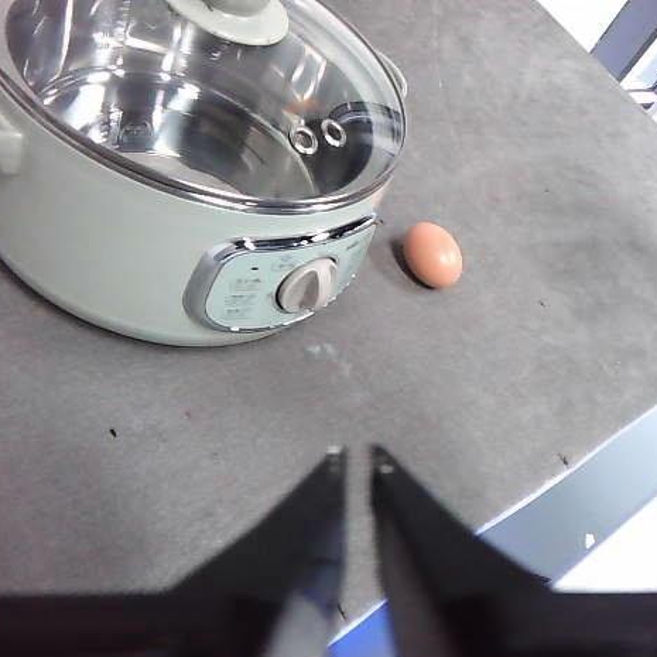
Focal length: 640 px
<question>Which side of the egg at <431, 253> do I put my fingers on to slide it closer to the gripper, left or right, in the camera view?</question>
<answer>Right.</answer>
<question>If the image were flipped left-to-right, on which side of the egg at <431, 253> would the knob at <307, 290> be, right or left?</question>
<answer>Right.</answer>
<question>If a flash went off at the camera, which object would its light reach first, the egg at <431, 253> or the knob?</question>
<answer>The knob.</answer>
